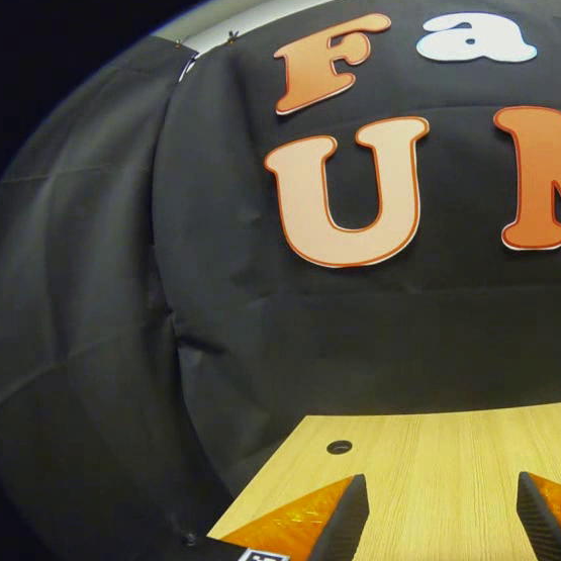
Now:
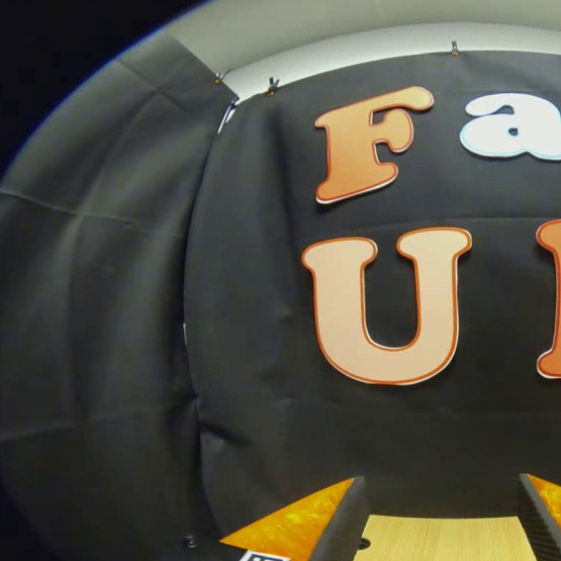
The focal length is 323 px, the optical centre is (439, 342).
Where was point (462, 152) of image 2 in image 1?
[419, 58]
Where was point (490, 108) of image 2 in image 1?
[448, 25]
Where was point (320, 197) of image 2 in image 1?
[280, 109]
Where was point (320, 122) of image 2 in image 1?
[279, 53]
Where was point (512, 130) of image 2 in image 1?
[470, 40]
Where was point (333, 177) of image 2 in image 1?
[291, 92]
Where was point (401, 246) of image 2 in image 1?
[360, 137]
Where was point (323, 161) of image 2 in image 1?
[282, 81]
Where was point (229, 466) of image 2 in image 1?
[209, 378]
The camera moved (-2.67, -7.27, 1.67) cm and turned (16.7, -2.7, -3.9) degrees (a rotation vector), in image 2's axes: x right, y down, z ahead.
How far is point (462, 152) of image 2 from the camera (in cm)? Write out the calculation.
Same point in image 1: (419, 58)
Lens distortion: too large to triangulate
Depth by eye ≈ 49.3 cm
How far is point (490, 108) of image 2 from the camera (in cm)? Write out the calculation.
Same point in image 1: (448, 25)
Lens distortion: too large to triangulate
Depth by eye ≈ 49.4 cm
